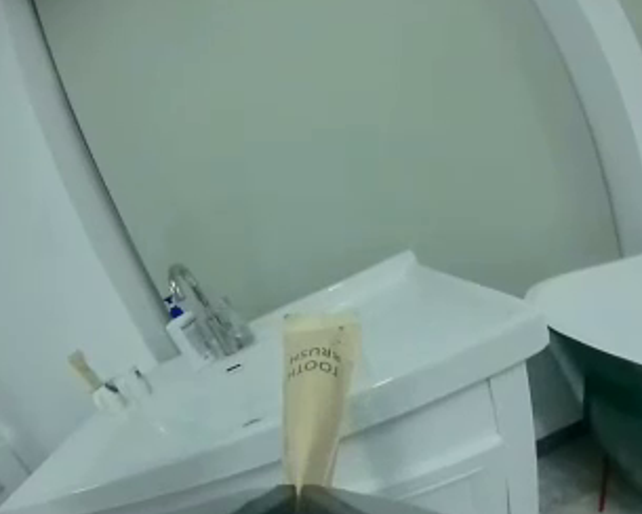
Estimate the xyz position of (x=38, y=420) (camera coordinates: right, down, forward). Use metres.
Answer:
(-1.061, 0.553, 0.834)

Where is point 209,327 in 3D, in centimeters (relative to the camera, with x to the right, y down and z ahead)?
(-27.4, 16.6, 73.6)

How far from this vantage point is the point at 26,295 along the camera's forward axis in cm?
77.9

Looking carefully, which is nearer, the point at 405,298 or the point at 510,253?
the point at 405,298

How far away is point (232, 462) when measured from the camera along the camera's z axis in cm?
31.9

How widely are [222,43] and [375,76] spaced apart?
45.3cm

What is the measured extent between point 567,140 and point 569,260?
0.393m

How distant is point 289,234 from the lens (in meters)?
0.917

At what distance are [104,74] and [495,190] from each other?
126.2cm

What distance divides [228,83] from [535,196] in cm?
97.6

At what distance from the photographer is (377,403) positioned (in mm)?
318

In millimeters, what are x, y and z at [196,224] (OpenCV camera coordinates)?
(-364, -104, 914)

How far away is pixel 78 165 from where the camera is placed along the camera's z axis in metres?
0.838

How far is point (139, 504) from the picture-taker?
0.326m

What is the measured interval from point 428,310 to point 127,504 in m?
0.561

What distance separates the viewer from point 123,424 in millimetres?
579

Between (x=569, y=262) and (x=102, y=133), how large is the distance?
61.45 inches

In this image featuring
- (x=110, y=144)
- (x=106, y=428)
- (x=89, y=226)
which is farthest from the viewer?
(x=110, y=144)

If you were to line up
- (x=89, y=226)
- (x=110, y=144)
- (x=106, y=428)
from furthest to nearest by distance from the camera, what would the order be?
(x=110, y=144) → (x=89, y=226) → (x=106, y=428)

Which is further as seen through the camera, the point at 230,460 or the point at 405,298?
the point at 405,298

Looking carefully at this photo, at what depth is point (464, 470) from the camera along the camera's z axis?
33.2 centimetres

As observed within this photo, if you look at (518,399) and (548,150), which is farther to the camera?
(548,150)

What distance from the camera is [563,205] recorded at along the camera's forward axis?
91.4 cm
